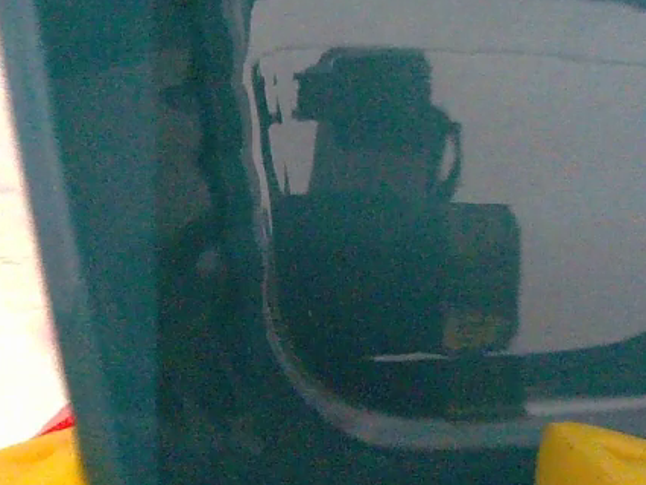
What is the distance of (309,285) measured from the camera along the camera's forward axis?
146mm

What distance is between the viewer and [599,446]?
79 millimetres

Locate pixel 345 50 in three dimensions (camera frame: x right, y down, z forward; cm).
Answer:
(0.5, -4.3, 13.4)

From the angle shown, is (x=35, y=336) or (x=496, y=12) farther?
(x=35, y=336)

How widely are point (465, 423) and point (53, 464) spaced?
0.344 feet

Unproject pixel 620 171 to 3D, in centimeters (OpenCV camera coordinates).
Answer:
(7.1, -1.7, 14.0)

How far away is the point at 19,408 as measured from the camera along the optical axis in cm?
15.8

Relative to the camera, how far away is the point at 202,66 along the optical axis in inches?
5.08

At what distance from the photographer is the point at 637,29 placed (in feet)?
0.411

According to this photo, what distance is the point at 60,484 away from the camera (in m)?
0.074

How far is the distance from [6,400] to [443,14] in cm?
14.6

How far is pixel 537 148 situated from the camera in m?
0.139

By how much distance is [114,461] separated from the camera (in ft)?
0.234

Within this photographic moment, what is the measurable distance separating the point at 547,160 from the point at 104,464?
0.114 metres

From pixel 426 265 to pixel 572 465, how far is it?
2.72 inches

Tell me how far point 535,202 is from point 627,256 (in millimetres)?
27

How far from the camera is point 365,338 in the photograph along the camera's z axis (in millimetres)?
149

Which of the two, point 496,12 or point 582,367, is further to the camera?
point 582,367

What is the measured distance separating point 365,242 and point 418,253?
1.3 centimetres

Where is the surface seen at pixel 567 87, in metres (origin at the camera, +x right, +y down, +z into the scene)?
(0.056, -0.036, 0.136)
